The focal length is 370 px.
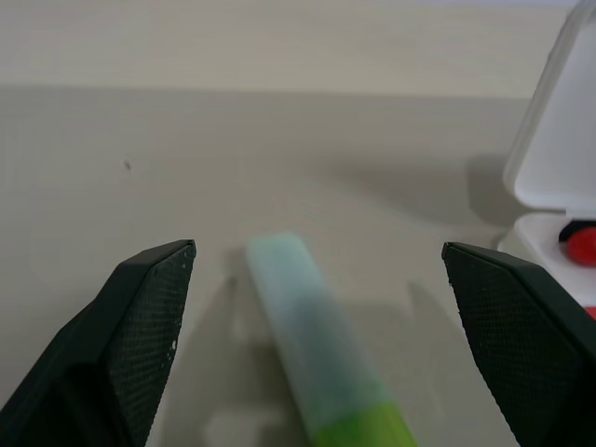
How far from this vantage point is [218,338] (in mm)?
121

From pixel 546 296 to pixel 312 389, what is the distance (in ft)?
0.21

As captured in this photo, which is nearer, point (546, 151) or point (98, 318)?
point (98, 318)

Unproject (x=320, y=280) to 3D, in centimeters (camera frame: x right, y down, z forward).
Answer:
(0.9, 2.0, 13.4)

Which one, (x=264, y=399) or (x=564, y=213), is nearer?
(x=264, y=399)

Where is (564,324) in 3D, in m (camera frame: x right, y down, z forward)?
(0.045, 0.017, 0.061)

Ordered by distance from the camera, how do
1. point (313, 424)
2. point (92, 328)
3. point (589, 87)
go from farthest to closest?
point (589, 87)
point (313, 424)
point (92, 328)

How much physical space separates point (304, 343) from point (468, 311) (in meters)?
0.05

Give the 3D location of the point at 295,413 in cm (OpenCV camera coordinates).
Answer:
(0.0, 5.4, 10.6)

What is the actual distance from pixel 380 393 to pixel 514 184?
0.393 feet

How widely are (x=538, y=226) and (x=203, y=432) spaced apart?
0.16 metres

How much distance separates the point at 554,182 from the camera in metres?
0.16

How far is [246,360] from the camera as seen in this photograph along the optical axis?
0.12 meters

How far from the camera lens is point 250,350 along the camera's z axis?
0.12m

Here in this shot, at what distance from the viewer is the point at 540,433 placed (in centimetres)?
6.4

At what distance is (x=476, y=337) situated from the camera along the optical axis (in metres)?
0.09

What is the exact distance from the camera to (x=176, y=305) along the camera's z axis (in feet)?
0.29

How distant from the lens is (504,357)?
0.07 metres

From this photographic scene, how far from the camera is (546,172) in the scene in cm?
16.0

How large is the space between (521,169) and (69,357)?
17.8cm

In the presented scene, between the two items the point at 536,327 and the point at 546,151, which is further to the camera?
the point at 546,151

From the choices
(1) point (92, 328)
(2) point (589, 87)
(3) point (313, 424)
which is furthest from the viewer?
(2) point (589, 87)

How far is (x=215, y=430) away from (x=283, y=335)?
3.2 cm
